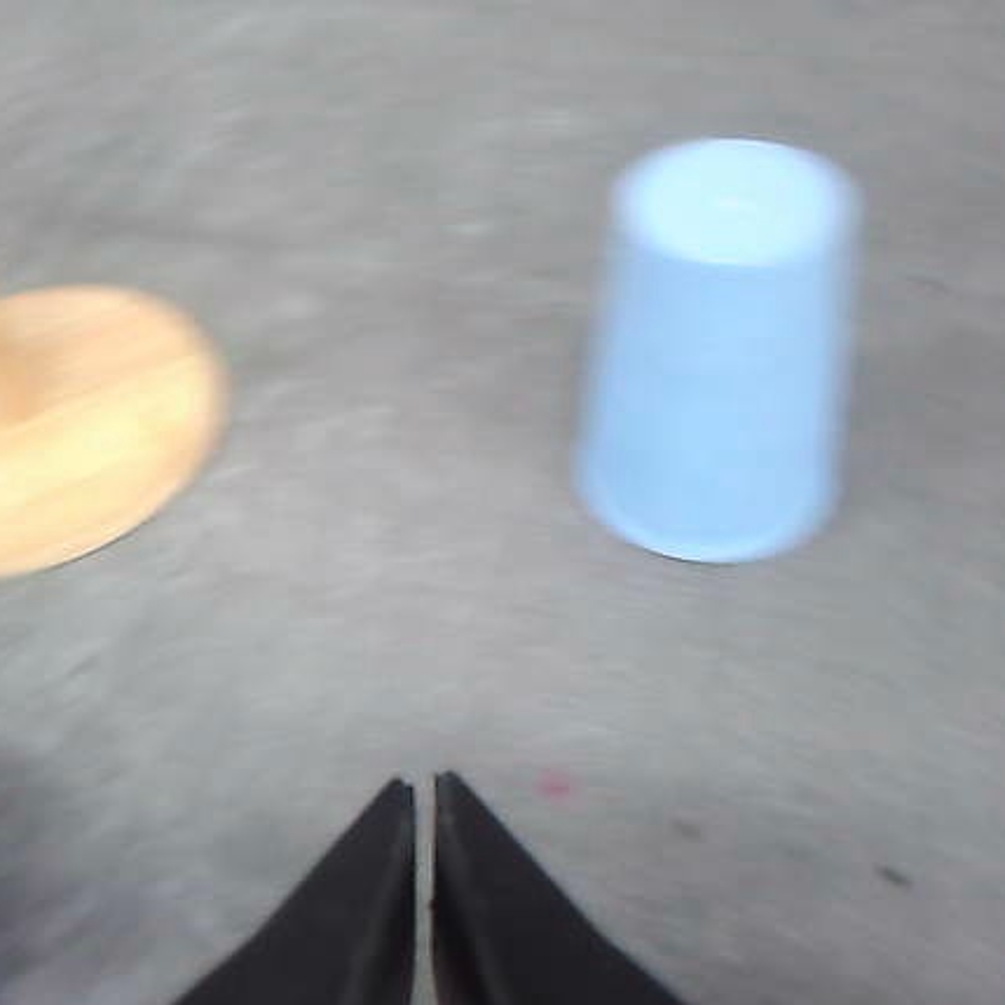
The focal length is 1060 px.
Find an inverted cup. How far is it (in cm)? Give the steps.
Position in the image: (722, 350)
Edge pixels: (696, 562), (743, 138)
Size in pixels = √((743 − 696)² + (562 − 138)²) = 427 px
Physical size ≈ 12.8 cm
Distance from the camera = focal length × physical size ÷ size in pixels = 1060 × 12.8 ÷ 427 = 31.8 cm
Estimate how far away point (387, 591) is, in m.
0.357
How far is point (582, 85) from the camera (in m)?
0.539
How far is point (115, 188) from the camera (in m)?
0.526
